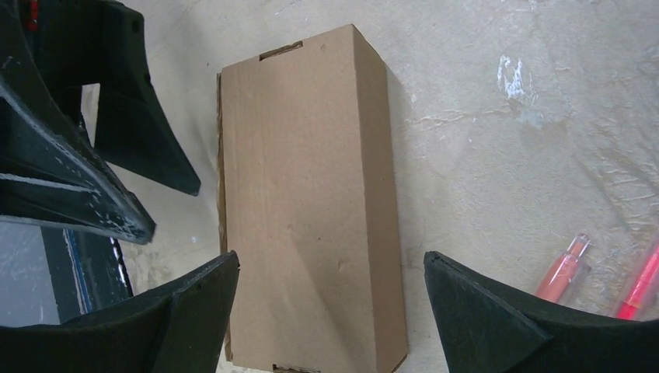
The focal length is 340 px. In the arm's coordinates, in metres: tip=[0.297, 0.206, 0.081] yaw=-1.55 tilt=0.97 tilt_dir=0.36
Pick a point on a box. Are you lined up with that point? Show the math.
Box: pixel (309, 221)
Where the gripper would land if lowered straight down: (349, 247)
Error right in the image ≈ -0.023 m
Error up in the image ≈ 0.012 m
Image right, in the arm's axes = (cos(yaw), sin(yaw)) = (cos(-1.55), sin(-1.55)) = (0.021, -1.000)
Image up, in the arm's axes = (-sin(yaw), cos(yaw)) = (1.000, 0.021)
Move = error right · image right + error up · image up = -0.023 · (0.021, -1.000) + 0.012 · (1.000, 0.021) = (0.012, 0.023) m
Target = tip + move = (0.297, 0.206) + (0.012, 0.023) = (0.309, 0.229) m
Length of the move = √(0.012² + 0.023²) = 0.026 m
Lined up (within 0.02 m)? 0.026 ≥ 0.02, so no
